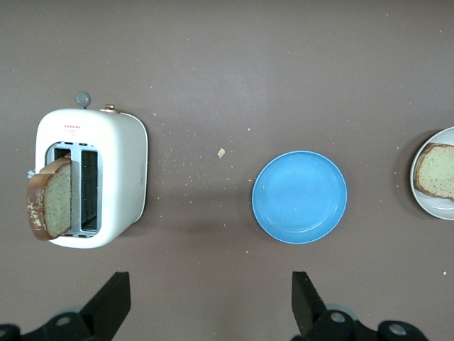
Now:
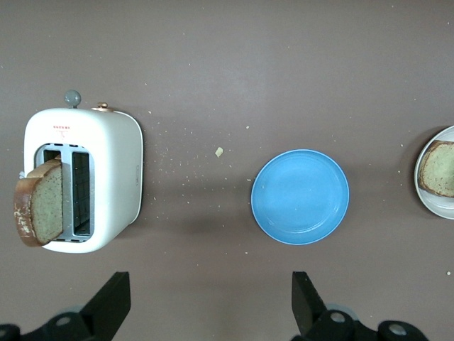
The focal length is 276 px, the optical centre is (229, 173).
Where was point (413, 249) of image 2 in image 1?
[410, 248]
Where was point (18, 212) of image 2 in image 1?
[31, 206]
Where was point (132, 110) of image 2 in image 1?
[137, 112]
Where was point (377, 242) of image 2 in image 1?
[375, 242]
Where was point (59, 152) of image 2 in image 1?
[69, 150]
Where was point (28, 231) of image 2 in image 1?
[40, 224]
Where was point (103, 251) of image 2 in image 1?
[107, 247]
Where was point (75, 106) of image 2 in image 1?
[85, 107]
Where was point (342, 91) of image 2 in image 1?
[340, 95]
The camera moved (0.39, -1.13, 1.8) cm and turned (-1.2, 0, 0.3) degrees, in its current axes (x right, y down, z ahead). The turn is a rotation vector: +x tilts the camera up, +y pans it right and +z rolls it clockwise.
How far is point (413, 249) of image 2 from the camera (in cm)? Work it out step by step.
Same point in image 1: (410, 248)
Lens distortion: small
Corrected for the turn = (410, 248) rotated by (1.2, 0, -0.3) degrees = (409, 241)
Shift in y = 241 - 249 = -8 px, too small to triangulate
Depth by eye ~ 59.7 cm
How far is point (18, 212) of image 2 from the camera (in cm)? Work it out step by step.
Same point in image 1: (31, 206)
Lens distortion: small
Corrected for the turn = (31, 206) rotated by (1.2, 0, -0.3) degrees = (32, 201)
Shift in x = 32 - 18 = 14 px
Pixels from centre = 32 - 229 = -197 px
Depth = (focal length * move right - pixels from centre * move ahead) / shift = (276 * 0.39 - (-197) * 1.8) / 14 = (107.64 - (-354.6)) / 14 = 462.24 / 14 = 33.0 cm
